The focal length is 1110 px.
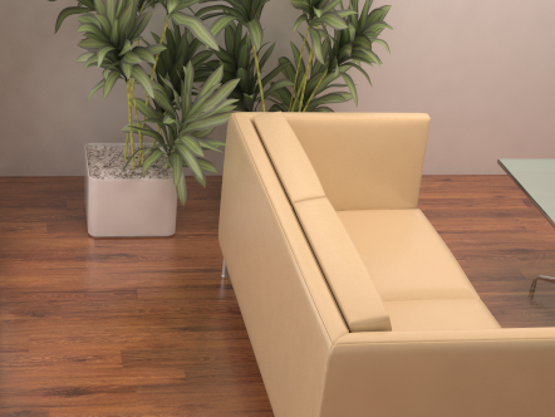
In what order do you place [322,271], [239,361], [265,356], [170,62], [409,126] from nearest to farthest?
[322,271] < [265,356] < [239,361] < [409,126] < [170,62]

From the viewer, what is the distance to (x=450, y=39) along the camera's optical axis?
5972mm

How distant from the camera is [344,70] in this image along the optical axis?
18.6 feet

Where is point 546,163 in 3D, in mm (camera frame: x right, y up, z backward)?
(1194, 188, -5133)

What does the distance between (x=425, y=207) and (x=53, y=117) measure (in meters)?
1.99

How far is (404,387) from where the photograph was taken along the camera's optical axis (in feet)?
10.8

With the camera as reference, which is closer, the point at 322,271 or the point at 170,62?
the point at 322,271

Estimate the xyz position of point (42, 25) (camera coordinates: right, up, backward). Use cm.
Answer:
(-116, 89, -549)

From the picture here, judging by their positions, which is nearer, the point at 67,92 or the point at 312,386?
the point at 312,386

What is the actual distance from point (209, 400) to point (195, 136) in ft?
4.96

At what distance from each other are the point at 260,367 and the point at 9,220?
1855mm

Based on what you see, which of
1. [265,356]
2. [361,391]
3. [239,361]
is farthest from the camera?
[239,361]

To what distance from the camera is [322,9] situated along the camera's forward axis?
4.85 m

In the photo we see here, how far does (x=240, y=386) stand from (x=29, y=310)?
39.7 inches

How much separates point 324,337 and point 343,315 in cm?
13

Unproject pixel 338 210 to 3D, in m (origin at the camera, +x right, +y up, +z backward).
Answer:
(0.26, -0.01, -4.90)

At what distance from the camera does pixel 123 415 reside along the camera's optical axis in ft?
13.3

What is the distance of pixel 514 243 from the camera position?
5658 millimetres

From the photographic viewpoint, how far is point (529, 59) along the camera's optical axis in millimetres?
6118

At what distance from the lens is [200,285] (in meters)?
4.98

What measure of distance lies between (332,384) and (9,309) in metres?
1.92

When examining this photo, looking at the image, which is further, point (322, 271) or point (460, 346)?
point (322, 271)

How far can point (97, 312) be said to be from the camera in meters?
4.69
